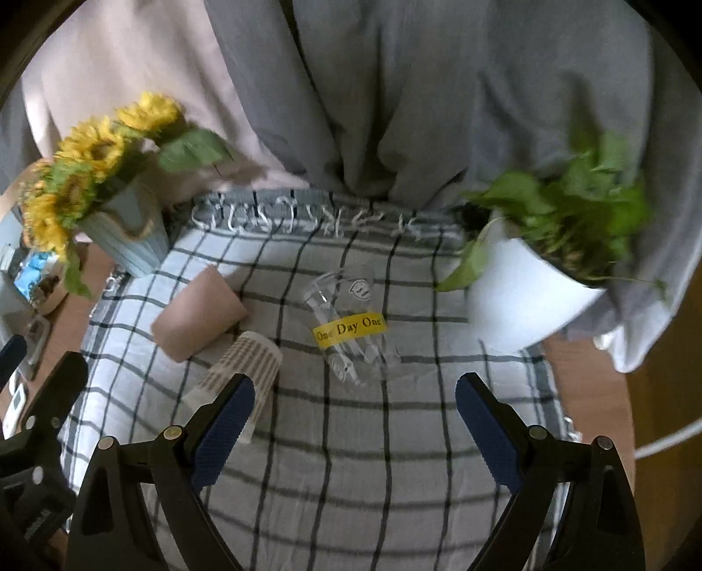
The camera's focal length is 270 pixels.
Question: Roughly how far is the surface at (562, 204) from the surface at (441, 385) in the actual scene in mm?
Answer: Roughly 212 mm

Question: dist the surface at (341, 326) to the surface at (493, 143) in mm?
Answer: Roughly 333 mm

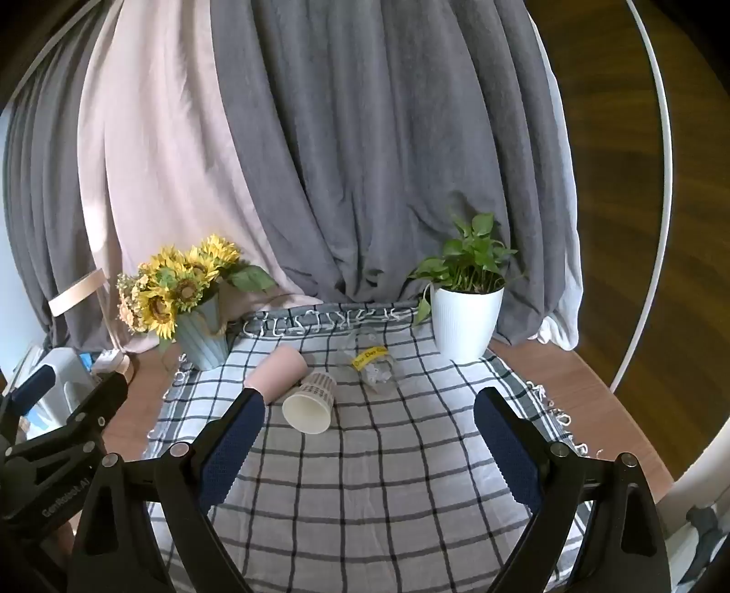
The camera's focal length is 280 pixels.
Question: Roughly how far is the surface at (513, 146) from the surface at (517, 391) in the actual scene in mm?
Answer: Roughly 439 mm

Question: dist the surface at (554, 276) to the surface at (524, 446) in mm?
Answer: Roughly 536 mm

